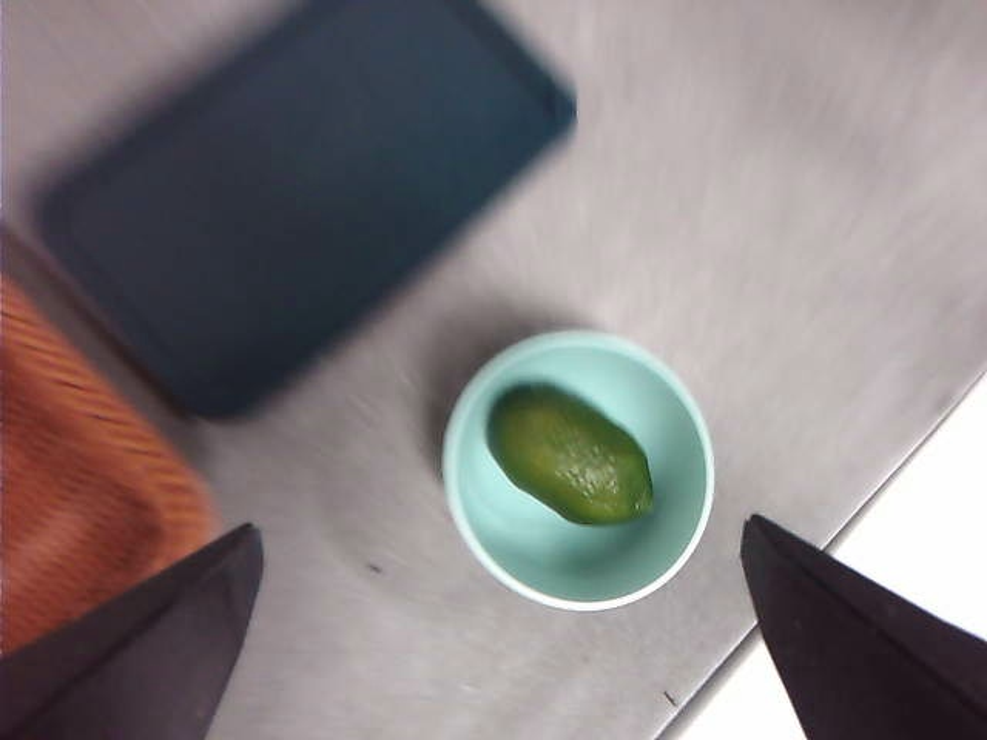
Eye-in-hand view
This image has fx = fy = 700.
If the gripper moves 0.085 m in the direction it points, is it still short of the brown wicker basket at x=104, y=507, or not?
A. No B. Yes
B.

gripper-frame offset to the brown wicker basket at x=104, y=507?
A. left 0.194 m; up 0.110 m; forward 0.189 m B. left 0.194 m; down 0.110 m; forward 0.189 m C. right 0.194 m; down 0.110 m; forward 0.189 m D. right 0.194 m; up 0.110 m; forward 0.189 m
B.

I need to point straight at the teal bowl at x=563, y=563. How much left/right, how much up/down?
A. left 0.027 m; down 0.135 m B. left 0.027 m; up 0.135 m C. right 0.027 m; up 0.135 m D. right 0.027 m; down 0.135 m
D.

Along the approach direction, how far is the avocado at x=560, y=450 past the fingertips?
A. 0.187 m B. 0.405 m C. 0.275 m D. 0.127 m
A.

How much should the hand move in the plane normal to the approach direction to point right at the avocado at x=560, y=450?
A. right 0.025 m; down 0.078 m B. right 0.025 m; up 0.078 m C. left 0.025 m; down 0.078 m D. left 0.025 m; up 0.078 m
A.

